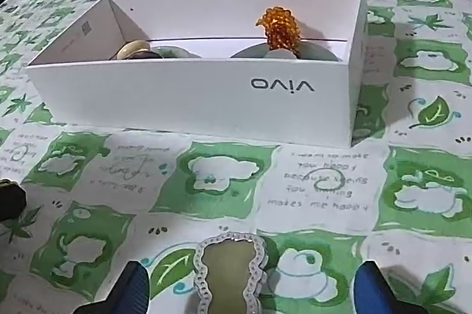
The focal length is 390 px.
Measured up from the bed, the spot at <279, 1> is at 1 inch.
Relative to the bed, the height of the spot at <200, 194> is 0 inches.
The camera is 5 inches above the bed.
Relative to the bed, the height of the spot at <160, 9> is 1 inch.
